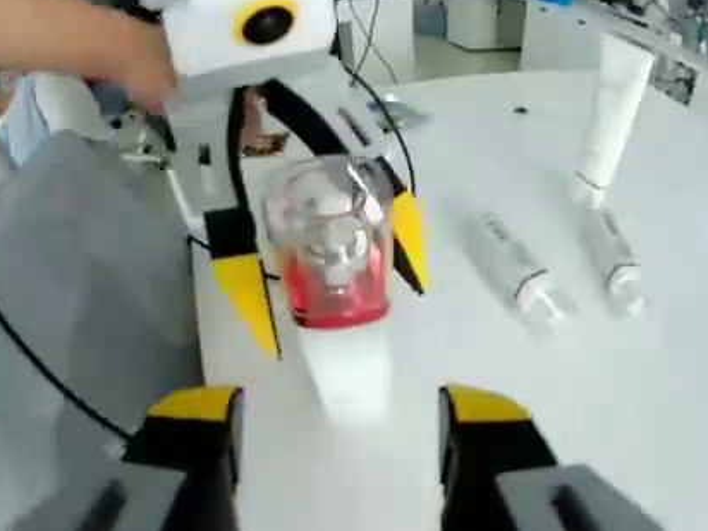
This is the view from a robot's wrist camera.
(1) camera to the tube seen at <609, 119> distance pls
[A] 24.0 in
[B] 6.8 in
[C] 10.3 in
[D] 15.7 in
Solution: C
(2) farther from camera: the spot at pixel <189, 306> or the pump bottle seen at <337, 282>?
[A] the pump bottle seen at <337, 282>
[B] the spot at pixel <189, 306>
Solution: B
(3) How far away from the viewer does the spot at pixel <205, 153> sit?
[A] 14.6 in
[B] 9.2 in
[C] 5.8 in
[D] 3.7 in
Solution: C
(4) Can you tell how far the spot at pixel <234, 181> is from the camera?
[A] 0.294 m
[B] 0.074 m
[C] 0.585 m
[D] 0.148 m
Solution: D
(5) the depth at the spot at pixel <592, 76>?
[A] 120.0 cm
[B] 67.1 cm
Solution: B
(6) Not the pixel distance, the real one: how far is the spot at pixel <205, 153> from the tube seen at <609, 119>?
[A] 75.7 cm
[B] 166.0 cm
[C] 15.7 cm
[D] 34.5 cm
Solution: D
